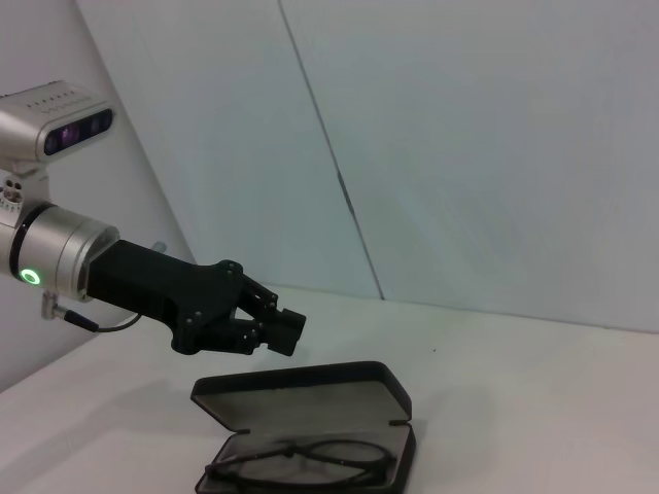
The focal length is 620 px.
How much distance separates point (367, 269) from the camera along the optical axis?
707 mm

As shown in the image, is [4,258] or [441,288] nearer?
[4,258]

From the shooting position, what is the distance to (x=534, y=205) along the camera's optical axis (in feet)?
1.682

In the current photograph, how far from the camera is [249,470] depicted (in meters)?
0.491

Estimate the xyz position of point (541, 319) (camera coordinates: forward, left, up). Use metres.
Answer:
(0.575, -0.188, -0.065)

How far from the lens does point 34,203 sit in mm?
434

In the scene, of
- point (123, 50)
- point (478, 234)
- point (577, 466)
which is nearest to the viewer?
point (577, 466)

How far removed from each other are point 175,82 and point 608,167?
542mm

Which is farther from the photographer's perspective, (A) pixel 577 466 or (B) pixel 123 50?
(B) pixel 123 50

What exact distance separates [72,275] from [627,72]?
39.5cm

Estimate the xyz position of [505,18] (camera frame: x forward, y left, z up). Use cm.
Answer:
(45.0, -12.1, 16.5)

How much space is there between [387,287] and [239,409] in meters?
0.259

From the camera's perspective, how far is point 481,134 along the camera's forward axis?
1.679 feet

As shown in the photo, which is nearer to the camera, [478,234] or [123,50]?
[478,234]

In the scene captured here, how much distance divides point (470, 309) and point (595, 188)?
0.653 ft

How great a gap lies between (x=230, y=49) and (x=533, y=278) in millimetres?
400

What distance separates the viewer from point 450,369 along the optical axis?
1.806ft

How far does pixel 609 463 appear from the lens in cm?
40.5

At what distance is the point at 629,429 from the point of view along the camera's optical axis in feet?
1.398

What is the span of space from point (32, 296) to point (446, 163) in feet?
2.052

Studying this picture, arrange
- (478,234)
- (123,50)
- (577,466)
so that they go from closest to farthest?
(577,466)
(478,234)
(123,50)

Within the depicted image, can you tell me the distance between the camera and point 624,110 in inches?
16.84

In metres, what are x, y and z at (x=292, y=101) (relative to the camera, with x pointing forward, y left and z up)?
(0.650, 0.045, 0.154)
